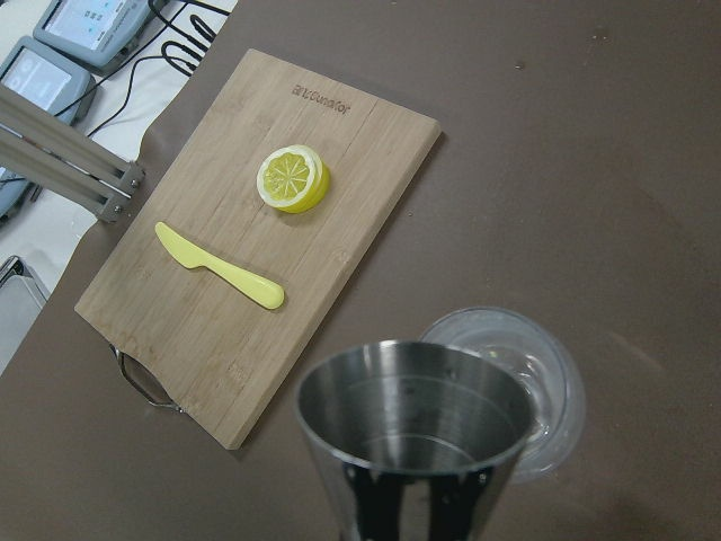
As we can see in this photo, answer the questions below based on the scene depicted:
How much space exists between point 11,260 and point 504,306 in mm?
693

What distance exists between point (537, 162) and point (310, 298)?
0.22 meters

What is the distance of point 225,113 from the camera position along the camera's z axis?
1.769 feet

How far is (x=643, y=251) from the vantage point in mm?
377

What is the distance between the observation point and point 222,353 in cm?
45.7

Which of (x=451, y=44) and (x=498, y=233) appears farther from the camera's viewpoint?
(x=451, y=44)

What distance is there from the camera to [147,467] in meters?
0.47

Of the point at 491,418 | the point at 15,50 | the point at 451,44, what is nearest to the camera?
the point at 491,418

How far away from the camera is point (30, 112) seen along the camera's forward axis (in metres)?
0.45

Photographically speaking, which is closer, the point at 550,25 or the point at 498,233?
the point at 498,233

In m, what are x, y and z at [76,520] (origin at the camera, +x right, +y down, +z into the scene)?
(-0.261, 0.226, 0.478)

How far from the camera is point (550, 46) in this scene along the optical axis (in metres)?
0.45

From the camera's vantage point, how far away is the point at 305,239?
461mm

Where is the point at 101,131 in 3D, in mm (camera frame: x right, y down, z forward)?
(-383, -210, 773)

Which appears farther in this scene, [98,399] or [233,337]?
[98,399]

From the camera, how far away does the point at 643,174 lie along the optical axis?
15.45 inches

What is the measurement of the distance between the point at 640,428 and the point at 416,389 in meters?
0.22

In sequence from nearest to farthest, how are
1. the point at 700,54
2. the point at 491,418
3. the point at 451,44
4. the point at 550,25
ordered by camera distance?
1. the point at 491,418
2. the point at 700,54
3. the point at 550,25
4. the point at 451,44

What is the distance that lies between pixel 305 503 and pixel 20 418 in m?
0.33

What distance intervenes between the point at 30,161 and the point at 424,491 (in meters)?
0.48

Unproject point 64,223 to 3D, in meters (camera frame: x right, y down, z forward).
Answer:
(-0.425, -0.071, 0.750)

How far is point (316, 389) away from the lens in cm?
19.7

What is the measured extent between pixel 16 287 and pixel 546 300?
675mm
